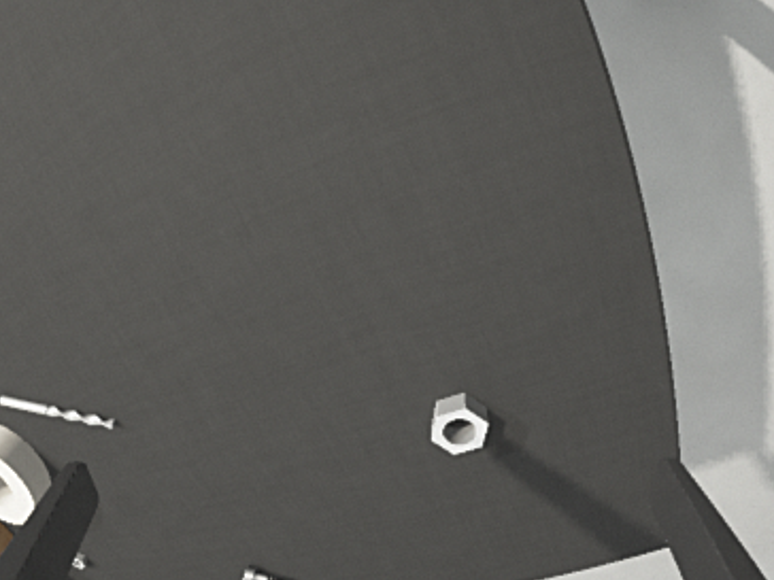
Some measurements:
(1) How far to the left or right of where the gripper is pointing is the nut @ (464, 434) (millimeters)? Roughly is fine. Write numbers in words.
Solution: Thirty-six millimetres to the right
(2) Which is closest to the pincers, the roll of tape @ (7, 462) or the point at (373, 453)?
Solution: The point at (373, 453)
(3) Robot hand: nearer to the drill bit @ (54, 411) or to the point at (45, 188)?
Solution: The point at (45, 188)
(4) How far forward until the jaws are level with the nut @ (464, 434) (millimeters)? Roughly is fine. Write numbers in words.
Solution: Ninety-five millimetres
